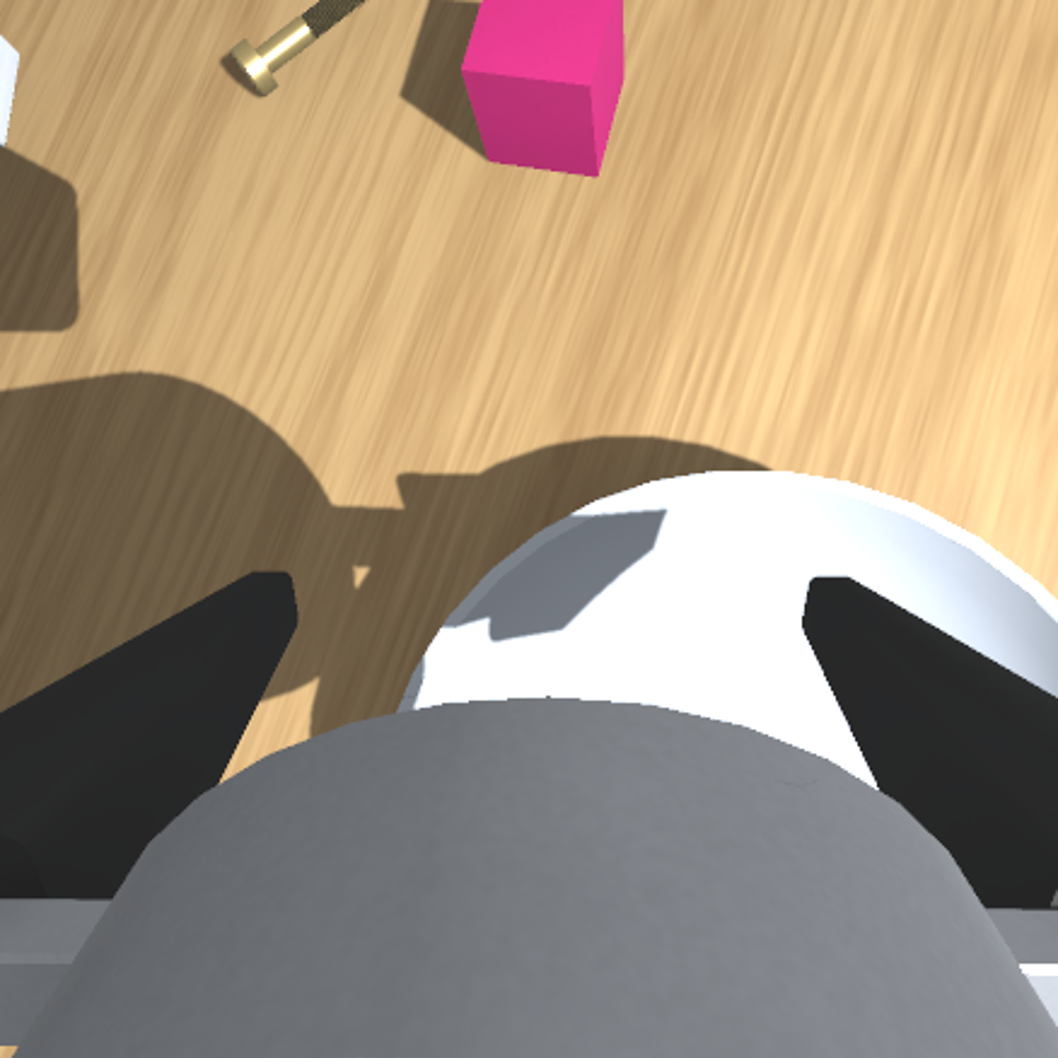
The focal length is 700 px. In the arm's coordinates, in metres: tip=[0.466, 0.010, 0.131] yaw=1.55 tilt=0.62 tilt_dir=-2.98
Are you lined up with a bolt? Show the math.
Bolt: at (303, 32)
Going straight down, the gripper lands at: (577, 617)
Gap right in the picture ≈ -0.091 m
Gap up in the picture ≈ 0.189 m
Picture right, in the arm's axes = (cos(yaw), sin(yaw)) = (cos(1.55), sin(1.55)) = (0.021, 1.000)
Picture up, in the arm's axes = (-sin(yaw), cos(yaw)) = (-1.000, 0.021)
Move = gap right × picture right + gap up × picture up = -0.091 × (0.021, 1.000) + 0.189 × (-1.000, 0.021) = (-0.191, -0.087) m
Goal = tip + move = (0.466, 0.010) + (-0.191, -0.087) = (0.275, -0.077) m
Distance to move = √((-0.191)² + (-0.087)²) = 0.210 m
Lined up (within 0.02 m)? 0.210 ≥ 0.02, so no
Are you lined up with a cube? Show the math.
Cube: at (547, 64)
Going straight down, the gripper lands at: (577, 617)
Gap right in the picture ≈ -0.007 m
Gap up in the picture ≈ 0.144 m
Picture right, in the arm's axes = (cos(yaw), sin(yaw)) = (cos(1.55), sin(1.55)) = (0.021, 1.000)
Picture up, in the arm's axes = (-sin(yaw), cos(yaw)) = (-1.000, 0.021)
Move = gap right × picture right + gap up × picture up = -0.007 × (0.021, 1.000) + 0.144 × (-1.000, 0.021) = (-0.144, -0.004) m
Goal = tip + move = (0.466, 0.010) + (-0.144, -0.004) = (0.322, 0.006) m
Distance to move = √((-0.144)² + (-0.004)²) = 0.144 m
Lined up (within 0.02 m)? 0.144 ≥ 0.02, so no
